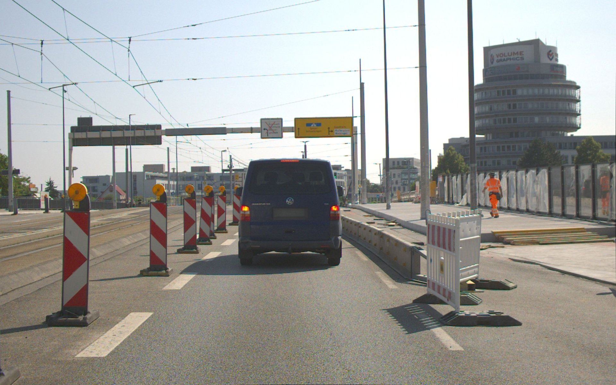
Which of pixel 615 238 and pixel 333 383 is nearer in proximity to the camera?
pixel 333 383

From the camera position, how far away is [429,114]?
42525mm

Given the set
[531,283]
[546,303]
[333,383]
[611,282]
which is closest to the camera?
[333,383]

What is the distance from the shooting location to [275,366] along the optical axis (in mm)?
9102

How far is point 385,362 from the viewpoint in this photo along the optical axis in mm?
9233

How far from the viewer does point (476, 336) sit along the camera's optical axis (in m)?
11.0

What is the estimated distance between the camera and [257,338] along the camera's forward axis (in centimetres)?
1068

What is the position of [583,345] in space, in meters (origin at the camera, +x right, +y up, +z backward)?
(2.65, -1.49, -10.51)

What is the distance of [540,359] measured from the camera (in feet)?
31.3

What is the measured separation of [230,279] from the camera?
17347 mm

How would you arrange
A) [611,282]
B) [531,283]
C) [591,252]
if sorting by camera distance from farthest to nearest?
1. [591,252]
2. [611,282]
3. [531,283]

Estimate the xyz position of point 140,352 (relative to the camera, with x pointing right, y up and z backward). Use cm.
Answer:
(-148, -146, -983)

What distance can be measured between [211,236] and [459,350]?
59.7 ft

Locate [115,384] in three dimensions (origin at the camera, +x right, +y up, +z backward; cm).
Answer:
(-144, -148, -834)

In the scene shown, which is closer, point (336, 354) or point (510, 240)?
point (336, 354)

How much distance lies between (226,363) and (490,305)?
5451 millimetres

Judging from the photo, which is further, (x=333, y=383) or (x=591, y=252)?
(x=591, y=252)

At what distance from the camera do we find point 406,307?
535 inches

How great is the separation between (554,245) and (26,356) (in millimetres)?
20206

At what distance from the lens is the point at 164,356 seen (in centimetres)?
960

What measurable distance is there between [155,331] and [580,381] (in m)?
4.70

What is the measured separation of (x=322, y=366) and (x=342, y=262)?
10.4 m

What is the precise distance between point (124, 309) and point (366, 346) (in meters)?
3.85
